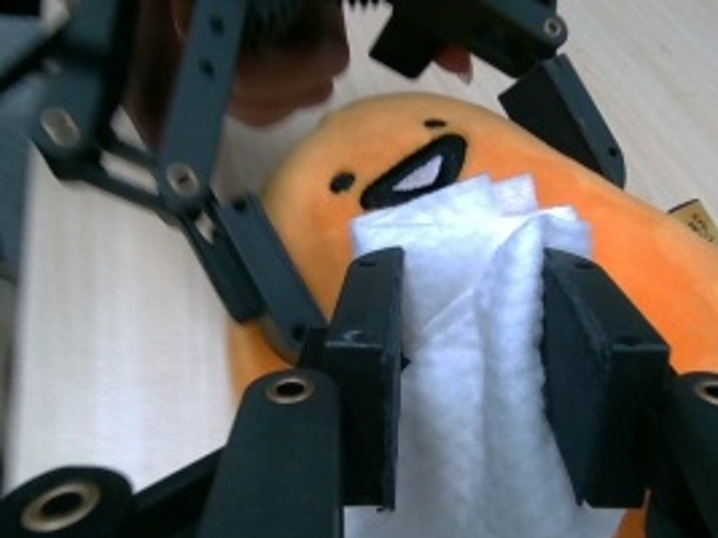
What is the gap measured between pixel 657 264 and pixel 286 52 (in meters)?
0.116

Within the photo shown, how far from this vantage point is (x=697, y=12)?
1.217ft

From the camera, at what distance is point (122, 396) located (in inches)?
7.46

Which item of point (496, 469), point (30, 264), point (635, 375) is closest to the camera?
point (635, 375)

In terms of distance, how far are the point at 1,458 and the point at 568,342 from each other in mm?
273

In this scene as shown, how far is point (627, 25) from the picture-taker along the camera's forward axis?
35.2cm

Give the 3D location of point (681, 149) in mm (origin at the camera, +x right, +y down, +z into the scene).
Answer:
(163, -61, 280)

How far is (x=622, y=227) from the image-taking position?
0.103m

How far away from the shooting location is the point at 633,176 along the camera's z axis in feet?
0.872

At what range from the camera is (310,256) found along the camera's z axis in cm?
13.0

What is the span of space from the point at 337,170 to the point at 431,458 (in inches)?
2.69

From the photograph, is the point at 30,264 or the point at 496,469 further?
the point at 30,264

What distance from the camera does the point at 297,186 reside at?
5.31 inches

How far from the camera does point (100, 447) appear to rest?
7.06 inches

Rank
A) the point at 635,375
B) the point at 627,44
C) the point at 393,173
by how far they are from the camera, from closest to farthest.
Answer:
the point at 635,375, the point at 393,173, the point at 627,44

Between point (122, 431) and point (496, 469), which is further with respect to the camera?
point (122, 431)

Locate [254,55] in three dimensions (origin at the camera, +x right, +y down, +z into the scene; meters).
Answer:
(-0.029, -0.059, 0.163)

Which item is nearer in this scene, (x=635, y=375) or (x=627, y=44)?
(x=635, y=375)

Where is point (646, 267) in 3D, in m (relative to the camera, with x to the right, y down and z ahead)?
(0.050, 0.000, 0.098)

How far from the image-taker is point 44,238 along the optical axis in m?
0.224

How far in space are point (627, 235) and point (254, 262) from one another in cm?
7.3

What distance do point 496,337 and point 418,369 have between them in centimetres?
1.4

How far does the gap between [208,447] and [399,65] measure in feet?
0.423
